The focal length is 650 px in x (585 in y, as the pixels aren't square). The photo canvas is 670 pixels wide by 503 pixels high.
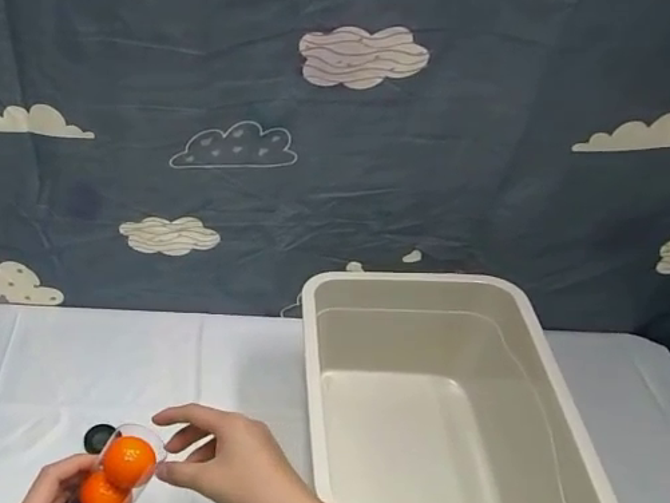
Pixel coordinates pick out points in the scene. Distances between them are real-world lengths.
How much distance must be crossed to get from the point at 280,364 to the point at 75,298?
0.300 m

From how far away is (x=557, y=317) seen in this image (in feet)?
3.054

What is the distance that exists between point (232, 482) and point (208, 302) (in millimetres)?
417

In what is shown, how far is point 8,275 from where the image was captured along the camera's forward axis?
2.679 ft

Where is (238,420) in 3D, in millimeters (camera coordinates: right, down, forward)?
(-77, 155, 536)

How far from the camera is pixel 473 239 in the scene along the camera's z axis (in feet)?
2.712

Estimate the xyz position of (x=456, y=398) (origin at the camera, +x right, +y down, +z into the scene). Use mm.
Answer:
(133, 191, 831)

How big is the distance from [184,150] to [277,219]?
0.511 ft

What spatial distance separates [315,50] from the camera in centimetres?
64.5

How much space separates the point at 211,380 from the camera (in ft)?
2.683

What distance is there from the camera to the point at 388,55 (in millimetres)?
658

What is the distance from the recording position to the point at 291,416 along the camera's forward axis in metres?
0.798

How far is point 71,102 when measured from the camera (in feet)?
2.115

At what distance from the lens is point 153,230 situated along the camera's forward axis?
77.8 centimetres

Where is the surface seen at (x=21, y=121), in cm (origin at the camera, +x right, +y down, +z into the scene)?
(-33.8, -16.3, 65.6)
